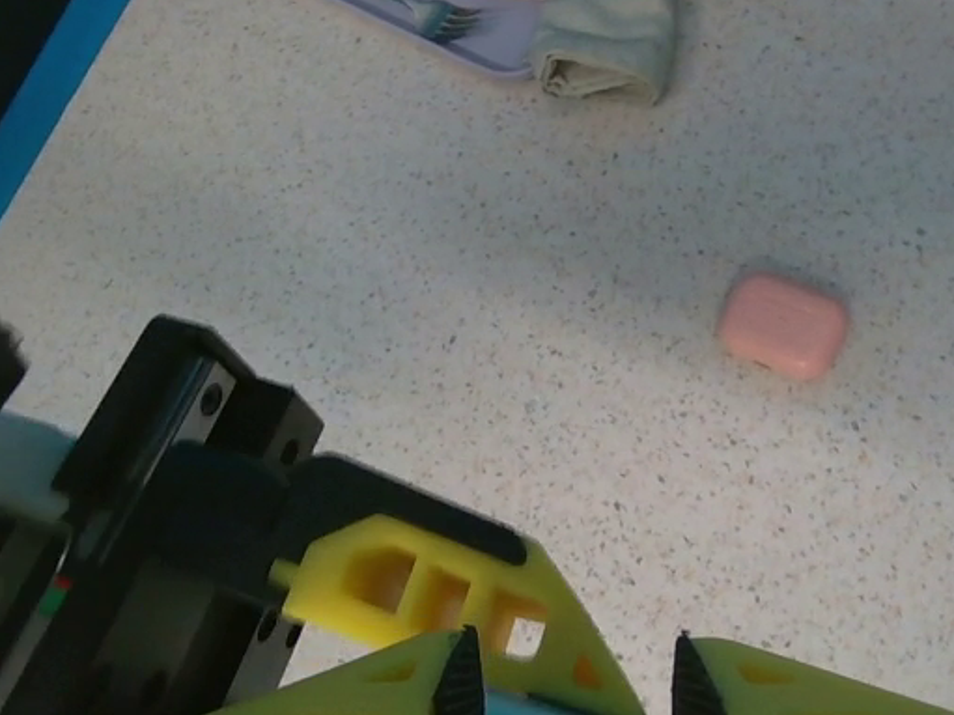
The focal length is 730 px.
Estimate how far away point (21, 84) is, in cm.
59.3
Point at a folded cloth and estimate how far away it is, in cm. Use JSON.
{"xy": [607, 14], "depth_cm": 41.4}
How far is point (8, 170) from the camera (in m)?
0.572
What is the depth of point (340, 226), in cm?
46.4
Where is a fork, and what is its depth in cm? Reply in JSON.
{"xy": [443, 17], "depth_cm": 46.9}
